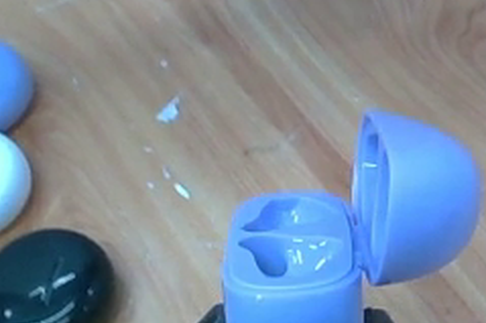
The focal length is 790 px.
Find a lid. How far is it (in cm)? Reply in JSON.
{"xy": [415, 189], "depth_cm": 10.9}
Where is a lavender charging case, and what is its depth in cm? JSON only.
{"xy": [304, 250], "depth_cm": 11.6}
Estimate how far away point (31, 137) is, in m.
0.334
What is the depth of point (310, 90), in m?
0.341
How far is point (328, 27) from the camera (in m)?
0.360
